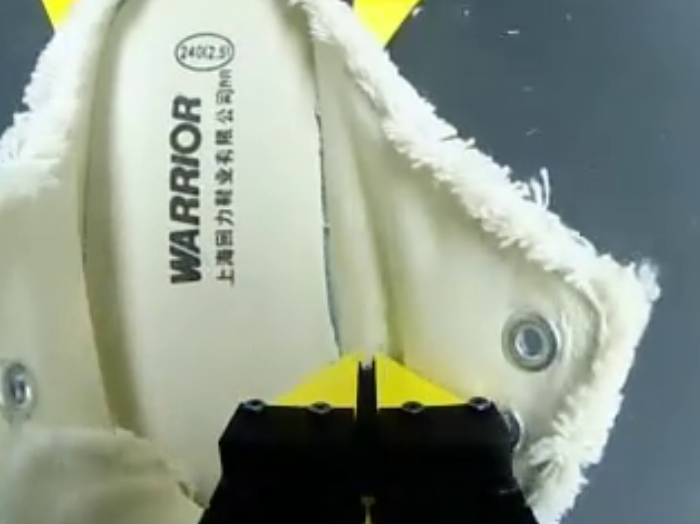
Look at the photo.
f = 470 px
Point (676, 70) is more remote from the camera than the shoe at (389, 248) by 6 centimeters.
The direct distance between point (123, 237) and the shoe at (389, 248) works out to 7 centimeters.
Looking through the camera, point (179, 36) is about 12 centimeters away.
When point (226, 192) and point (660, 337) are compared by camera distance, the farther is point (660, 337).
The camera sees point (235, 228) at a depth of 12 centimeters.
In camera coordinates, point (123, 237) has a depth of 11 centimeters.
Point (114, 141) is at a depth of 11 centimeters.
